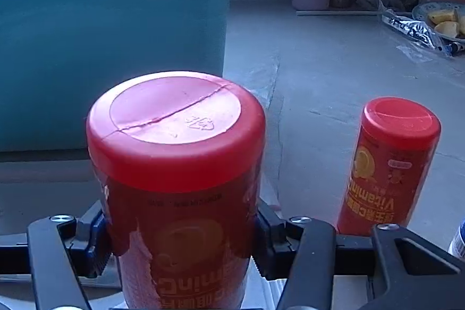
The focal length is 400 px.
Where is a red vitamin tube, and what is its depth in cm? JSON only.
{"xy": [175, 164], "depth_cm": 8.9}
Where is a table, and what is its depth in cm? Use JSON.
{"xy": [324, 68], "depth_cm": 52.7}
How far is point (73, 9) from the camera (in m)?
0.288
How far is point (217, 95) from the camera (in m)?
0.109
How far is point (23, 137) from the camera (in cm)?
35.2
